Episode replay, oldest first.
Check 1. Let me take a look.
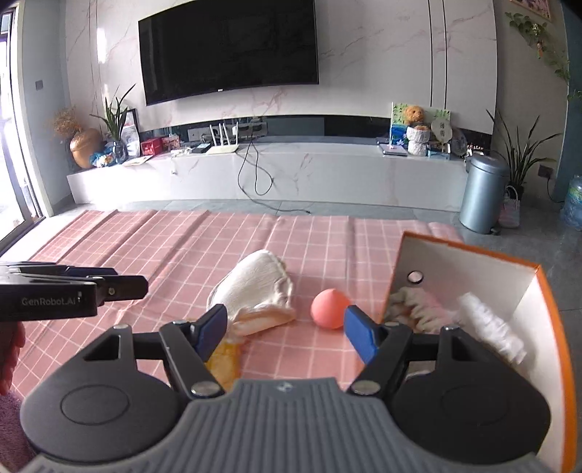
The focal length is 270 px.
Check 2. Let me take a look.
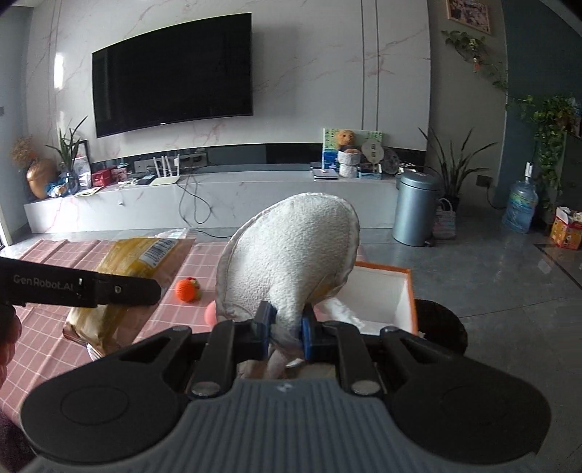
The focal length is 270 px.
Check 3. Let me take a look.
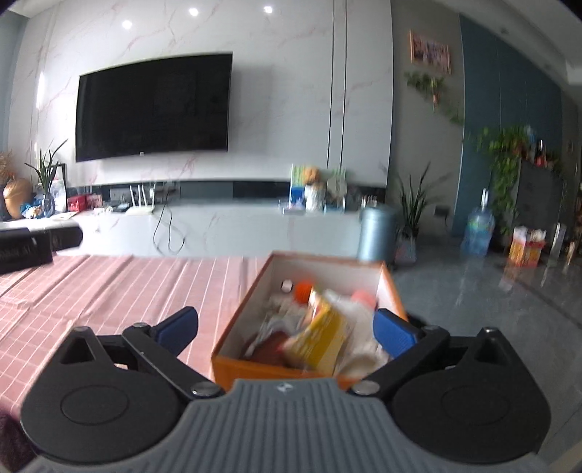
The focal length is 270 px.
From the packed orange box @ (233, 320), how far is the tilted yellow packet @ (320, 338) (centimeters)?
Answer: 10.2 cm.
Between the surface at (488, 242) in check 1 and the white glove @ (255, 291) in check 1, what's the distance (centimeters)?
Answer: 132.6 cm.
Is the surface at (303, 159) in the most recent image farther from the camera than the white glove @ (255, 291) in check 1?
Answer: Yes.
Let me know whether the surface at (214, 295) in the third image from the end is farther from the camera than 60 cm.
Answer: No.
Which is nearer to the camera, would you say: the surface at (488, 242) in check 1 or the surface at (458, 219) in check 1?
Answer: The surface at (488, 242) in check 1.
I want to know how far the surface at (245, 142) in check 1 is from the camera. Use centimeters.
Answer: 164.2 cm.
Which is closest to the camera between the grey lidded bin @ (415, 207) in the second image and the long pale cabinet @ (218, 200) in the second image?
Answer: The grey lidded bin.
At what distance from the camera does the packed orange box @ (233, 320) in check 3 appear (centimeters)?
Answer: 29.6 cm.
